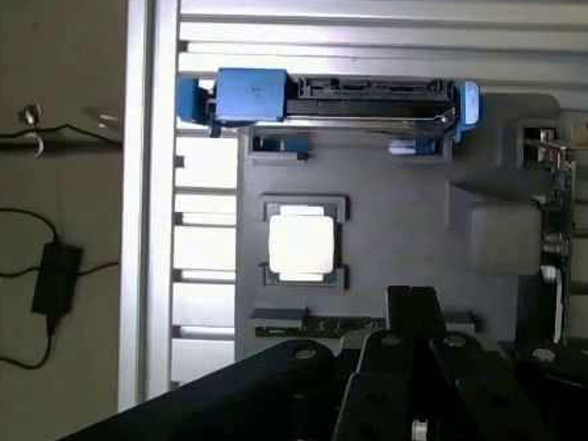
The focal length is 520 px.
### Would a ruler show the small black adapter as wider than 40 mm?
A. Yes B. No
A. Yes

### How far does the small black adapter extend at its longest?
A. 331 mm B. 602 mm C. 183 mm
C. 183 mm

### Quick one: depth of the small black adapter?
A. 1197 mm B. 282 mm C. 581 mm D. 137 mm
A. 1197 mm

